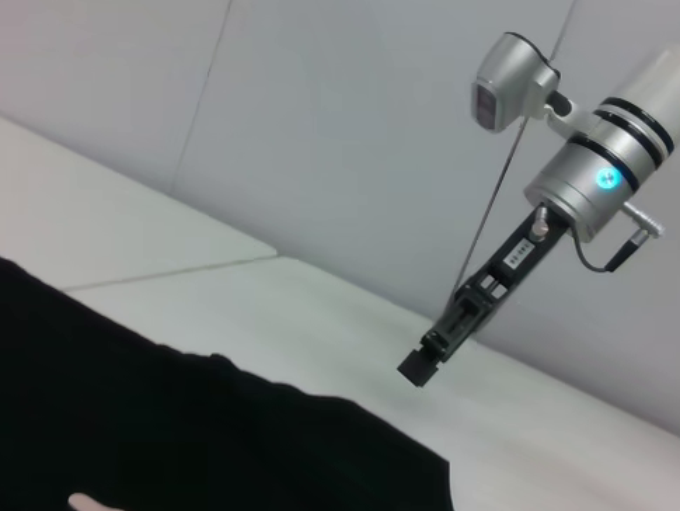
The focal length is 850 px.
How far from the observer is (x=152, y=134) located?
966 millimetres

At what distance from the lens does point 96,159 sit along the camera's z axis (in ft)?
3.262

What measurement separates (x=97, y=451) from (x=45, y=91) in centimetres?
69.0

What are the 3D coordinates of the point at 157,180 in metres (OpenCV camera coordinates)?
(-0.210, -0.087, 0.972)

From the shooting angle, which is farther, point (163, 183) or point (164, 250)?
point (163, 183)

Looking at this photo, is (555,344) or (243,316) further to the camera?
(555,344)

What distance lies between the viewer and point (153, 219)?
85.9 centimetres

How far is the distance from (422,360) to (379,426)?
2.04 inches

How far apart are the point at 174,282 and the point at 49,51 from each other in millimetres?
441

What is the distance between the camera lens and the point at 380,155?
0.884m

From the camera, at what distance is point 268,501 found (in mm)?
438

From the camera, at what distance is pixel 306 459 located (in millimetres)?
486

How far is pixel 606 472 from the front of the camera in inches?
25.96

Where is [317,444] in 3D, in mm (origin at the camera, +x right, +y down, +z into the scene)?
(-13, 112, 508)

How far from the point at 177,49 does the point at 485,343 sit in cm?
46.1

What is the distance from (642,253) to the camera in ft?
2.672

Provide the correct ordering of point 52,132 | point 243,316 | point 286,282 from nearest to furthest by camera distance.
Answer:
point 243,316 → point 286,282 → point 52,132

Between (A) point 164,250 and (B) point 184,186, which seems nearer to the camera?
(A) point 164,250

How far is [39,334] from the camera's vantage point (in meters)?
0.522

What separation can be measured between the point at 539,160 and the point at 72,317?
1.565 ft

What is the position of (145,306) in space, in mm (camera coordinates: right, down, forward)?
(-146, 38, 633)

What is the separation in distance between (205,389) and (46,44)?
63.6 cm

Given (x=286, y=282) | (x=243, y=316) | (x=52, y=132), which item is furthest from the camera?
(x=52, y=132)
